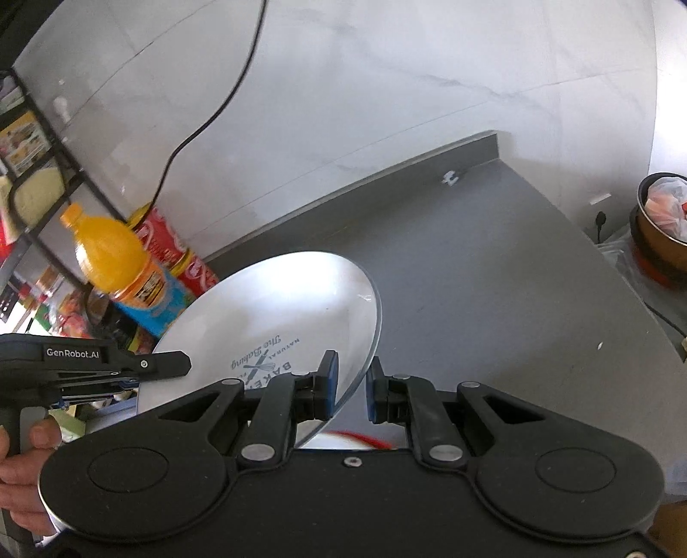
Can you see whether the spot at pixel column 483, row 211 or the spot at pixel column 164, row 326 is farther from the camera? the spot at pixel column 483, row 211
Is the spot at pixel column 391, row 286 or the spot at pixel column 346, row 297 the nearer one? the spot at pixel column 346, row 297
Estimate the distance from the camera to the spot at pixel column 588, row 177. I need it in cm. 54.1 centimeters
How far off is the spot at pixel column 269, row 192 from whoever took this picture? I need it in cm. 45.2 centimeters
